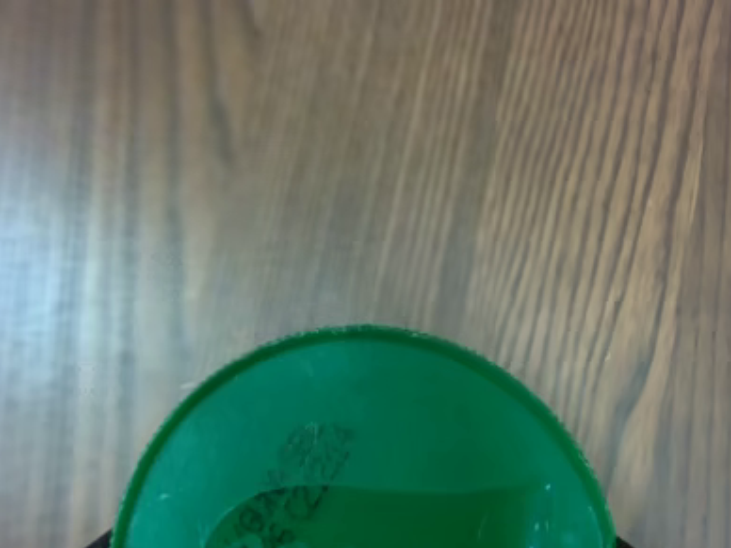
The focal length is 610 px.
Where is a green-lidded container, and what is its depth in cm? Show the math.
Location: (364, 528)
Edge pixels: (123, 501), (603, 501)
Size in pixels = 603 - 123 = 480 px
Actual size ≈ 6.0 cm
Depth = focal length · actual size / size in pixels = 610 · 6.0 / 480 = 7.6 cm
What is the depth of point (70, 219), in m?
0.226
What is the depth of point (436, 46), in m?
0.226
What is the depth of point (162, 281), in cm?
22.1
